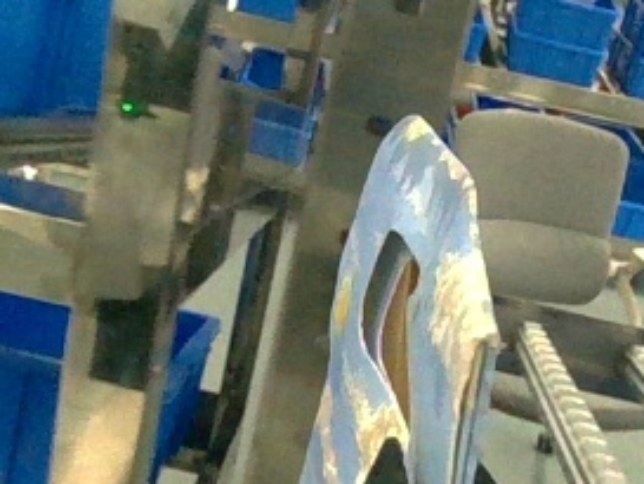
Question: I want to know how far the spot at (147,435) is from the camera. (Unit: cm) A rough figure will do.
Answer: Around 39 cm.

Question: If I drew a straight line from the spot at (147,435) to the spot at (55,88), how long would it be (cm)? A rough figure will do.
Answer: Around 37 cm.

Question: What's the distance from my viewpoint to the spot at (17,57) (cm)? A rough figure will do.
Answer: Around 58 cm.

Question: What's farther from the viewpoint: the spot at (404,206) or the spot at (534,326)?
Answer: The spot at (534,326).

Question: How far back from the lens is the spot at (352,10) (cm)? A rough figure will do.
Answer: Around 40 cm.

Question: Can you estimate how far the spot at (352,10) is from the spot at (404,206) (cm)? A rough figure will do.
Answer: Around 29 cm.

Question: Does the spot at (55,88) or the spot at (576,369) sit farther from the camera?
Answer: The spot at (576,369).

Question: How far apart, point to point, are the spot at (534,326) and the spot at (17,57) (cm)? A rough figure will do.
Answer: Around 68 cm.

